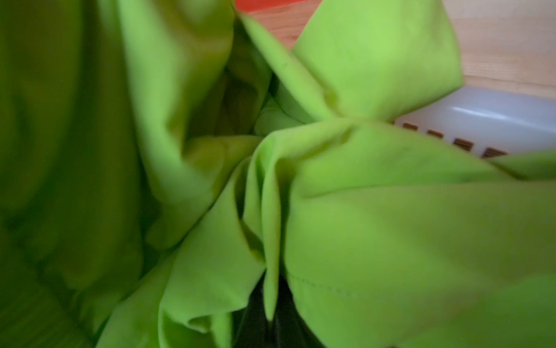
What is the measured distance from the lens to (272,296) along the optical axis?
0.079 meters

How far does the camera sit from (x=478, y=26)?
227 mm

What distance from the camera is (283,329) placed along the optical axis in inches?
2.54

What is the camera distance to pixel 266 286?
3.34 inches

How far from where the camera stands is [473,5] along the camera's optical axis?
0.806 ft

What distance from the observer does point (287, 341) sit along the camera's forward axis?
60 millimetres

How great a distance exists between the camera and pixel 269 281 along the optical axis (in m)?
0.086

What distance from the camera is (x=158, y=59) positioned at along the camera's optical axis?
7.3cm

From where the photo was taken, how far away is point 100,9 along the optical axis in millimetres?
67

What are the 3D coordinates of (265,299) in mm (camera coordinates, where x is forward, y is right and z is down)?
(79, -5, 45)
